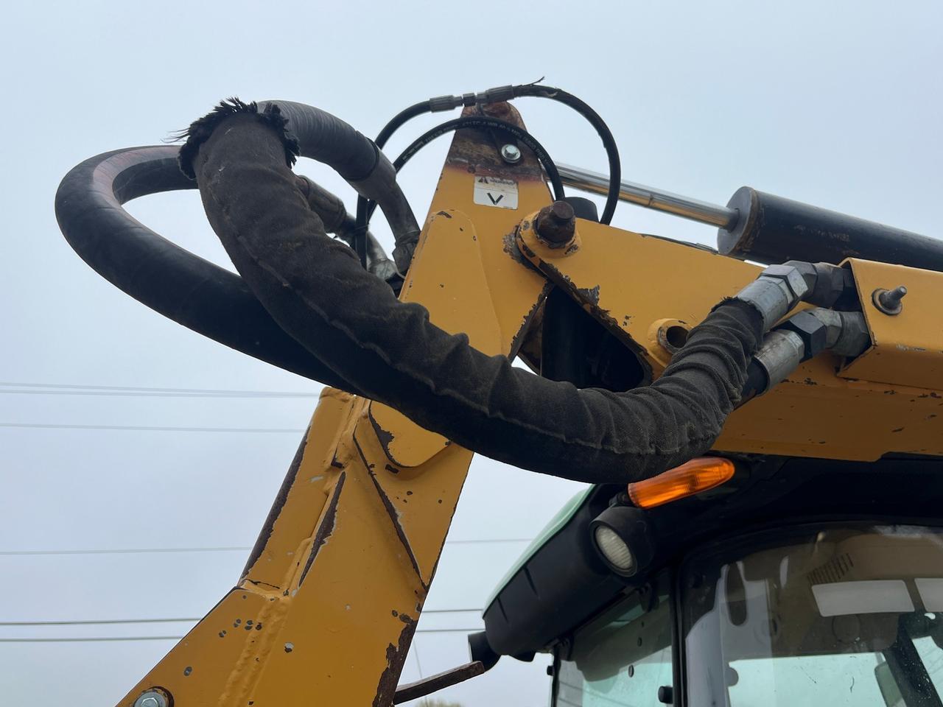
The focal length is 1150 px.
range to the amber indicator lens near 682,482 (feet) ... 5.3
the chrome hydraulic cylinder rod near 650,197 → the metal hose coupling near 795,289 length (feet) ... 1.5
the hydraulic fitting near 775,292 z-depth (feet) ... 4.7
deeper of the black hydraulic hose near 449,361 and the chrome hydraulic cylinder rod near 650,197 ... chrome hydraulic cylinder rod
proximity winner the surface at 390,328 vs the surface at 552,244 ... surface at 390,328
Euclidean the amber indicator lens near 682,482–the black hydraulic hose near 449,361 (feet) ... 2.0
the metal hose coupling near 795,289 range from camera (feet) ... 4.8
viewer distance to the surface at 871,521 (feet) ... 5.4
